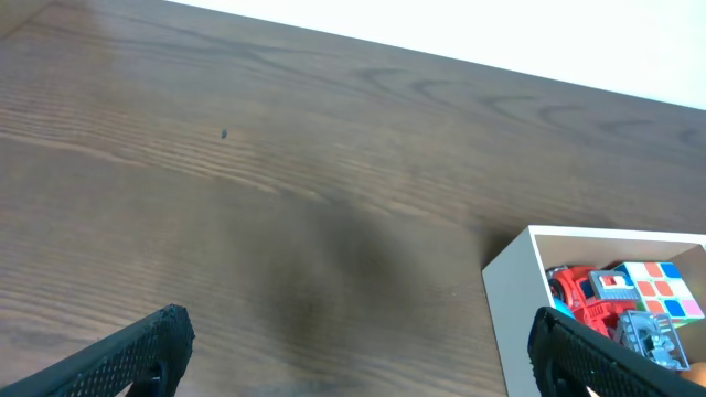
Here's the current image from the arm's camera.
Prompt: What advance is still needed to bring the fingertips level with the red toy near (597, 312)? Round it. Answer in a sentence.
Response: The along-axis distance from the fingertips to the red toy near (597, 312) works out to 7 in.

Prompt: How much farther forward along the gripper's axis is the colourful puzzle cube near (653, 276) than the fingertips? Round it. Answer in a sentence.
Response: Counting only the direction the gripper points, the colourful puzzle cube near (653, 276) is ahead of the jaw tips by 8 in.

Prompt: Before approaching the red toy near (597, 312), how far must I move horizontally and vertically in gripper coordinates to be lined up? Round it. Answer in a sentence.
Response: In gripper coordinates, pointing the fingers straight at the red toy near (597, 312) calls for a shift of 9 in right and 6 in down.

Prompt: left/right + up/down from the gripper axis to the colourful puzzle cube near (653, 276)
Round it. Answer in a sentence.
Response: The alignment correction needed for the colourful puzzle cube near (653, 276) in the tool frame is 12 in right and 6 in down.

